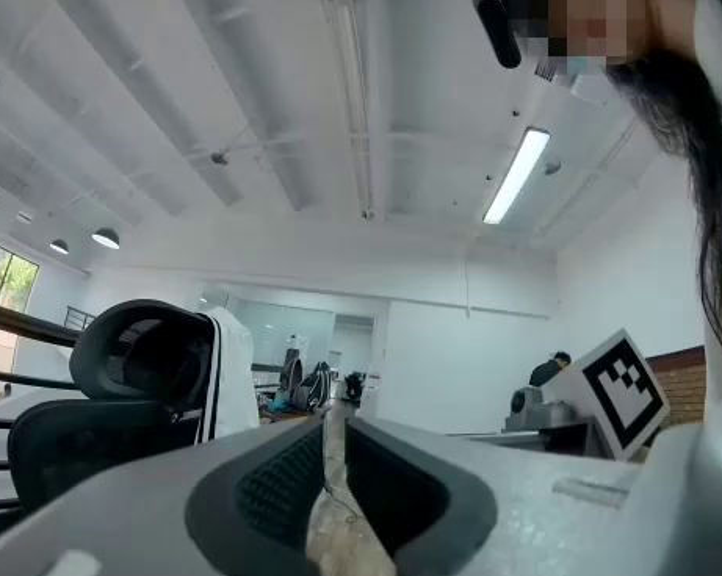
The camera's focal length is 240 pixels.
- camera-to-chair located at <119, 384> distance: 23 cm
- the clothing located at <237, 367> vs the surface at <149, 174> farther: the surface at <149, 174>
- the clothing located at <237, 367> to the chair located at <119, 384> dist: 20 cm
